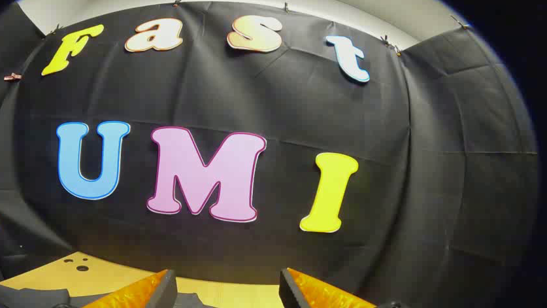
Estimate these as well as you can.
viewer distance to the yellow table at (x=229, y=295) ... 0.56 m.
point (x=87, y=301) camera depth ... 0.26 m.
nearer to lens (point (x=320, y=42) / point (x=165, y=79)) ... Point (x=165, y=79).
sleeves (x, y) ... Not in this picture.
